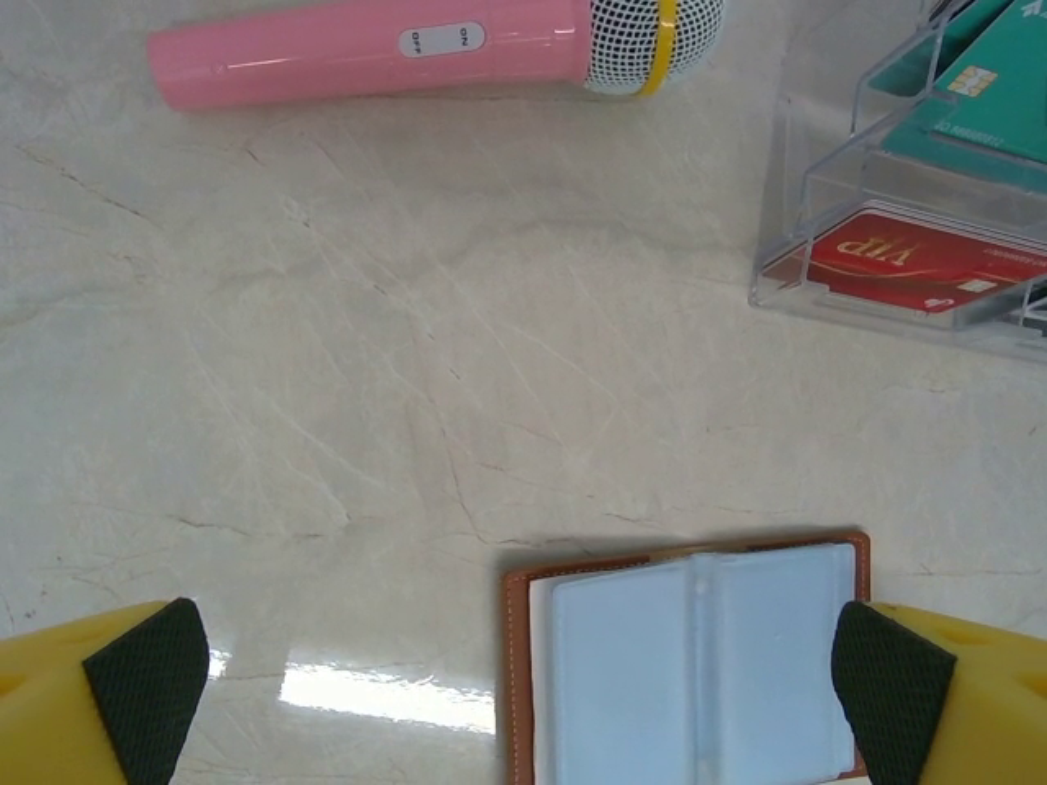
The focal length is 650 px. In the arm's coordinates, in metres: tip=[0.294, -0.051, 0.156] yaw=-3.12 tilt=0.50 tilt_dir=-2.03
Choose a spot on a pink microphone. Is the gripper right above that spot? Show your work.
Pink microphone: pixel (409, 49)
Where the gripper would land: (419, 490)
Error right in the picture ~ -0.005 m
Error up in the picture ~ 0.138 m
Picture right, in the arm's axes = (cos(yaw), sin(yaw)) = (cos(-3.12), sin(-3.12)) = (-1.000, -0.022)
Picture up, in the arm's axes = (-sin(yaw), cos(yaw)) = (0.022, -1.000)
Move = error right * picture right + error up * picture up = -0.005 * (-1.000, -0.022) + 0.138 * (0.022, -1.000) = (0.008, -0.138) m
New position = tip + move = (0.294, -0.051) + (0.008, -0.138) = (0.302, -0.189) m
Length of the move = sqrt(0.008**2 + (-0.138)**2) = 0.138 m
Lined up (within 0.02 m)? 0.138 >= 0.02, so no
